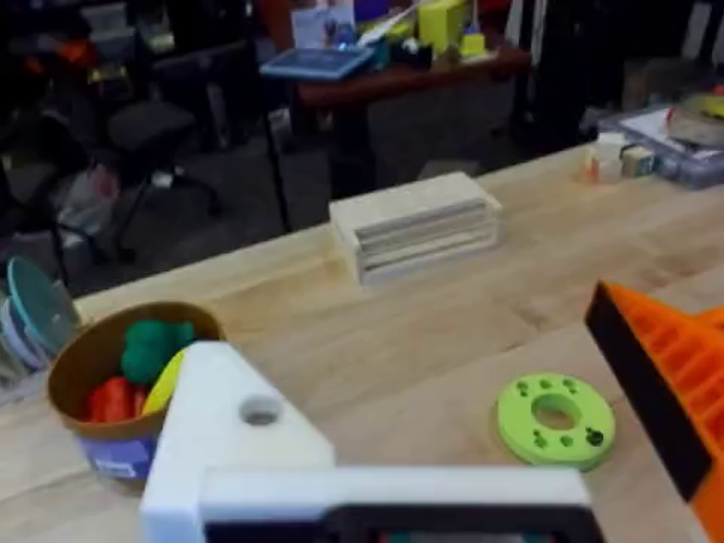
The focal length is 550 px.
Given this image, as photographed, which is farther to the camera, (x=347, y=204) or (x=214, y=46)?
(x=214, y=46)

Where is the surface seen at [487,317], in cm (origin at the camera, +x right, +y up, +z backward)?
(13.0, -4.8, -57.6)

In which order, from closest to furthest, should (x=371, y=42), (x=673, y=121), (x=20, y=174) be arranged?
(x=673, y=121), (x=371, y=42), (x=20, y=174)

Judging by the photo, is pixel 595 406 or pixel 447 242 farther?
pixel 447 242

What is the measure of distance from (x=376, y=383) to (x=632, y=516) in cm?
22.4

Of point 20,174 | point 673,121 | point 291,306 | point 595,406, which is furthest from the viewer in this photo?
point 20,174

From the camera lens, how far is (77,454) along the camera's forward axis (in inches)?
18.72

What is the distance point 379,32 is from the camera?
5.701 feet

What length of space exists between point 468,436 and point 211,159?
9.881 feet

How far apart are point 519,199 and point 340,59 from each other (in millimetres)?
1075

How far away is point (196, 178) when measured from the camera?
298.3cm

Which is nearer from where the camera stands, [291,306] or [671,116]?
[291,306]

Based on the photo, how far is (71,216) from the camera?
8.607 ft

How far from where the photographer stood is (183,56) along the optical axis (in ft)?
10.002

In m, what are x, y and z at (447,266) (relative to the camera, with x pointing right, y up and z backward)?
(0.100, 0.006, -0.656)

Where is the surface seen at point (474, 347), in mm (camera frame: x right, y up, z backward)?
(110, -75, -543)

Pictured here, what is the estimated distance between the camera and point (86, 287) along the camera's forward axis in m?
2.241

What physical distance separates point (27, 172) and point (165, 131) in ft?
1.812

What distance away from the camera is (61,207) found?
2.649m

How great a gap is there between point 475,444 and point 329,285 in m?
0.263

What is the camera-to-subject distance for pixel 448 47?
1669mm

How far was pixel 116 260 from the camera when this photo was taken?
2.385 m

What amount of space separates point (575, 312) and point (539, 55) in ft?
7.915
